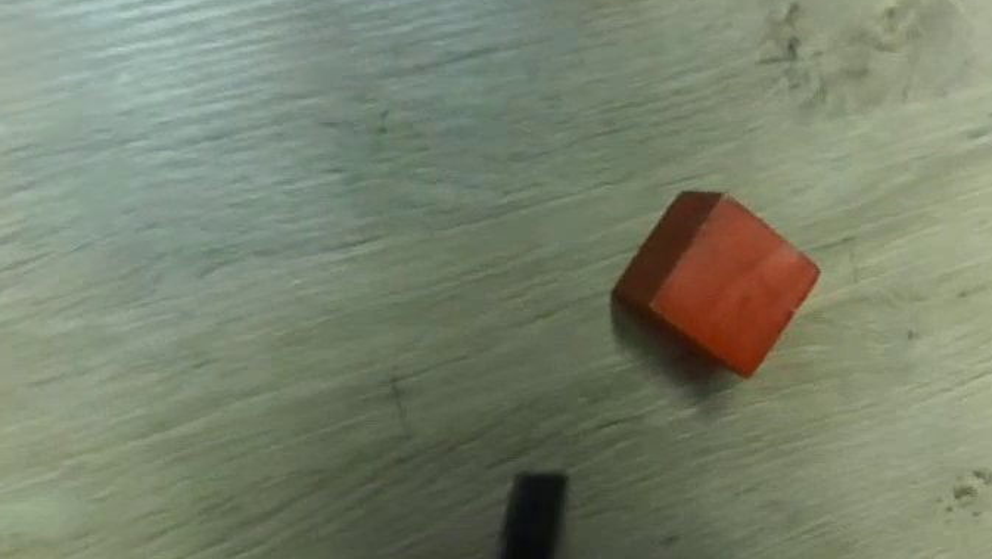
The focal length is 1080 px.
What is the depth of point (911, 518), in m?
0.396
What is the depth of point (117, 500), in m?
0.317
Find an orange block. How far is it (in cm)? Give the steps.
Pixel: (720, 279)
Opposite edges: (650, 233), (785, 325)
Size in pixels = √((785 - 650)² + (325 - 233)²) = 163 px
Physical size ≈ 5.2 cm
Depth = focal length · physical size / size in pixels = 1080 · 5.2 / 163 = 34.5 cm
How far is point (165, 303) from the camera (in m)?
0.311
